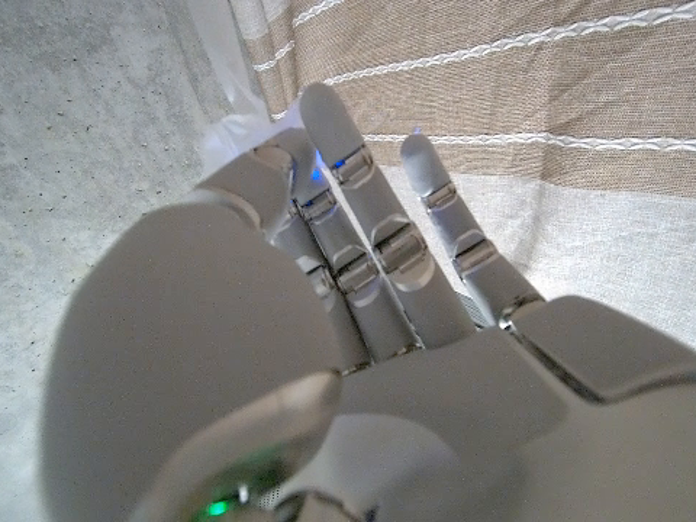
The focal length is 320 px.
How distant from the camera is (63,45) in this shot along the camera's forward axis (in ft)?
1.97

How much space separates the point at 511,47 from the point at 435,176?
376 millimetres

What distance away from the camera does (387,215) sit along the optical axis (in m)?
0.10

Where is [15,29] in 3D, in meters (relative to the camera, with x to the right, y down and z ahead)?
(-0.542, -0.346, 0.559)

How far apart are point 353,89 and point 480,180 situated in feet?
0.97

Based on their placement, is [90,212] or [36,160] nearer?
[36,160]

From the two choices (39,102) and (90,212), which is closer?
(39,102)

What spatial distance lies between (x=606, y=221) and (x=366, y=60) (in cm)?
44.0

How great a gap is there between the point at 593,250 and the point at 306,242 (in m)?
0.47

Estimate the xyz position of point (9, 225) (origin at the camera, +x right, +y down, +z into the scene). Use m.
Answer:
(-0.611, -0.058, 0.612)

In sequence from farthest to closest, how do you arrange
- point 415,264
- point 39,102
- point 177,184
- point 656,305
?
point 177,184 → point 39,102 → point 656,305 → point 415,264

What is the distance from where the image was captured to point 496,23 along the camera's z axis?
0.40 m

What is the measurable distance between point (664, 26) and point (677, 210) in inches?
6.84

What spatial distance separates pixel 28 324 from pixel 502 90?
0.93m

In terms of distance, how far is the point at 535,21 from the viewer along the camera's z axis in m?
0.37

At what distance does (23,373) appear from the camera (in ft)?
2.23

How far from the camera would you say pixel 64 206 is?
657 mm

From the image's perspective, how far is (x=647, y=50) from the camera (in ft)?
0.99

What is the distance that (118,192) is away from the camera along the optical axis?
27.96 inches

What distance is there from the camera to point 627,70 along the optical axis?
0.32 meters

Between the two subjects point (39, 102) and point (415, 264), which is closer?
point (415, 264)

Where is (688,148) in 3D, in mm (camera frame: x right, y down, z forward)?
(344, -104, 314)

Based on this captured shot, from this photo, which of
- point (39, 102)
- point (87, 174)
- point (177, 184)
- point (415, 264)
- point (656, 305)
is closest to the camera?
point (415, 264)
